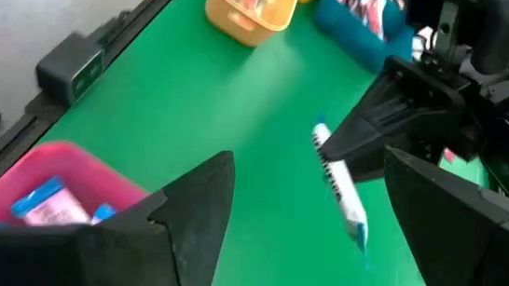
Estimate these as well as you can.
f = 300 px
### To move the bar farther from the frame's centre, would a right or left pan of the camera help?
Left.

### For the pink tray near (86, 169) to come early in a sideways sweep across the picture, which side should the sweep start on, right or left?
Left.

